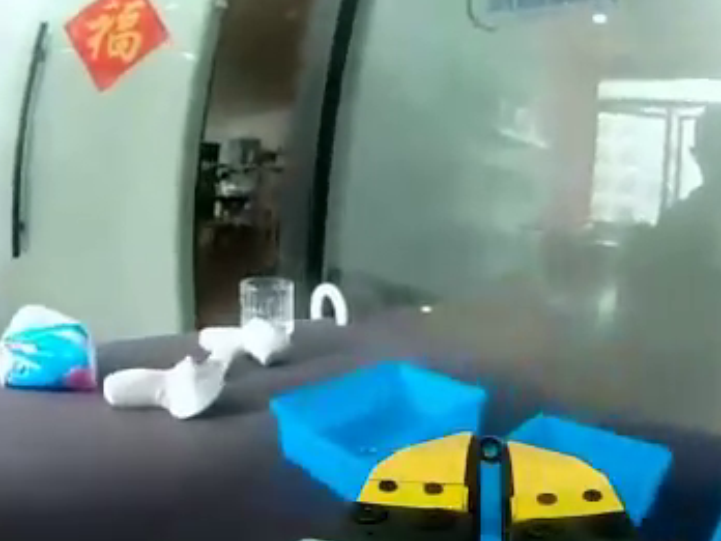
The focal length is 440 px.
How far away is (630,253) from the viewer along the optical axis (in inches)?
16.42

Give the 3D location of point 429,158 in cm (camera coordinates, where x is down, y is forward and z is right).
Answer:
(-17.0, 64.6, 10.2)

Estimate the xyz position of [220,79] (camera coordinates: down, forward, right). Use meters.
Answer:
(-0.673, 1.483, -0.567)

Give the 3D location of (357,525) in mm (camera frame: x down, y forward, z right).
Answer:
(48, 74, -4)

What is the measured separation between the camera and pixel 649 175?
39.0 centimetres

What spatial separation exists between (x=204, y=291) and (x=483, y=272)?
132.4cm

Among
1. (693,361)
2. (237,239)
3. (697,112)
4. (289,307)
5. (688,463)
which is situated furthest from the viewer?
(237,239)

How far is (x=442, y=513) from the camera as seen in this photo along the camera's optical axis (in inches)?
2.99

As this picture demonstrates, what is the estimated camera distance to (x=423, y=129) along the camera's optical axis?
651 millimetres

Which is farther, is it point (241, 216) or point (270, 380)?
point (241, 216)

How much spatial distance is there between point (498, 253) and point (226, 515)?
0.455 m

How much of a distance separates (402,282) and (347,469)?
0.444 m

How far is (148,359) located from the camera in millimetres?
519

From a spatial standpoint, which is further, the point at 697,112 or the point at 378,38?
the point at 378,38

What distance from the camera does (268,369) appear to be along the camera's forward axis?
535 mm

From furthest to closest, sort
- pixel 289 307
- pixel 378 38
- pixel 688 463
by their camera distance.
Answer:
pixel 378 38
pixel 289 307
pixel 688 463

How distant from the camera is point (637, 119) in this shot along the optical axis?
39.2 centimetres

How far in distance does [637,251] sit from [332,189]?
0.569 metres

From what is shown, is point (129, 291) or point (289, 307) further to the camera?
point (129, 291)

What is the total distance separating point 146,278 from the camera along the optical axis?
1.535 m

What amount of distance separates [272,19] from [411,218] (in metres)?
0.937

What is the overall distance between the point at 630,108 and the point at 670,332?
26.1 centimetres

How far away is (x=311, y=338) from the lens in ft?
2.172
